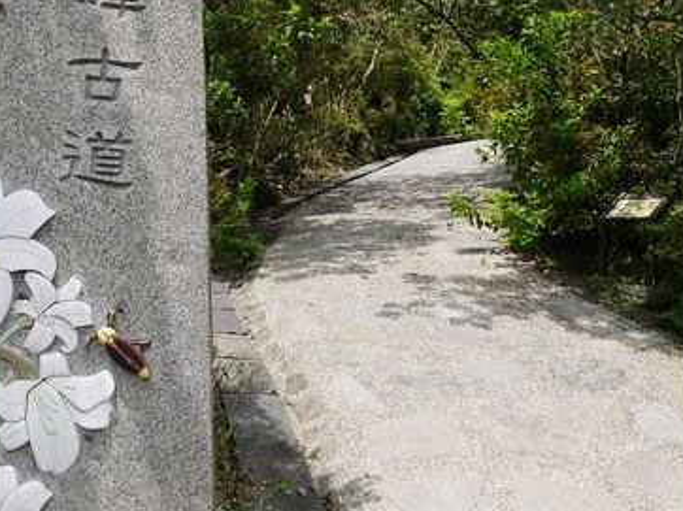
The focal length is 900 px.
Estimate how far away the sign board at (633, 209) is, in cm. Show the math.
Endpoints: (605, 219), (667, 199)
Actual size ≈ 39.6 cm
Size in pixels = √((667 - 605)² + (219 - 199)²) = 65 px
Depth = focal length · actual size / size in pixels = 900 · 39.6 / 65 = 548.3 cm
